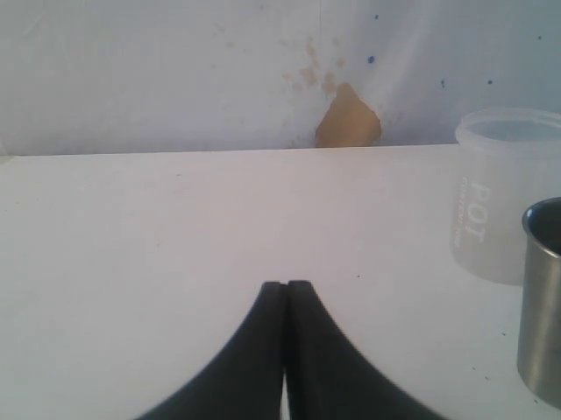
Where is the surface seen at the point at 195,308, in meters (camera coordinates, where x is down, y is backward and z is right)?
(0.107, -0.393, -0.075)

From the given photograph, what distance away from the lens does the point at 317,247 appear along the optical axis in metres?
0.470

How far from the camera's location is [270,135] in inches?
28.30

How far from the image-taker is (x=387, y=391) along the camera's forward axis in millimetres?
68

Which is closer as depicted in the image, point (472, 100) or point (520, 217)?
point (520, 217)

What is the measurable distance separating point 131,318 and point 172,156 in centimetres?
36.7

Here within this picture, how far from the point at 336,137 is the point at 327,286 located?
0.360 m

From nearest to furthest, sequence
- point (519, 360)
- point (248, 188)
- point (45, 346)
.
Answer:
1. point (519, 360)
2. point (45, 346)
3. point (248, 188)

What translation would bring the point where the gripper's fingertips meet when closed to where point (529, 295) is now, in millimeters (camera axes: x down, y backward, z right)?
(36, -162, 161)

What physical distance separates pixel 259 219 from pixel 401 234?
0.167m

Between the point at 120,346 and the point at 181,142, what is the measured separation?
0.425 m

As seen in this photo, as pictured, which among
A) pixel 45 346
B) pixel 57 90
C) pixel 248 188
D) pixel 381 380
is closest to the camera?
pixel 381 380

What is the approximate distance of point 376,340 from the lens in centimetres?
35.2

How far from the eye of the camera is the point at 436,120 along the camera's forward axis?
70.5 centimetres

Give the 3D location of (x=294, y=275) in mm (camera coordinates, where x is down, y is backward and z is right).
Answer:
(84, -429, 15)

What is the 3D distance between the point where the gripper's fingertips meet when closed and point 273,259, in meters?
0.335

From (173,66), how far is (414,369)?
53.8 cm

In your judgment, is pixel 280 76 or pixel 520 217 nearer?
pixel 520 217

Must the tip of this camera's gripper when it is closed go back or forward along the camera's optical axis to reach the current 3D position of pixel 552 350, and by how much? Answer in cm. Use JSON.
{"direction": "forward", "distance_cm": 15.5}

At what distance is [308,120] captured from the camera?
0.705 metres

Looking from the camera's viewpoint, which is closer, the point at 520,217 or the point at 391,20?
the point at 520,217

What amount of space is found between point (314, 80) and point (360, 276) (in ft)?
1.179

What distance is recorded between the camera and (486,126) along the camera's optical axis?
417mm

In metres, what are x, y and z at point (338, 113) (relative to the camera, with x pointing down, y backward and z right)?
(-0.126, -0.699, 0.097)

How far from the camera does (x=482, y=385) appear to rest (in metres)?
0.313

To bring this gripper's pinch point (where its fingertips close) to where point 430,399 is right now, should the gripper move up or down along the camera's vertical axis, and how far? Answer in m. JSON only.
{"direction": "down", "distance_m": 0.114}

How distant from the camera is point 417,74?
66.8 centimetres
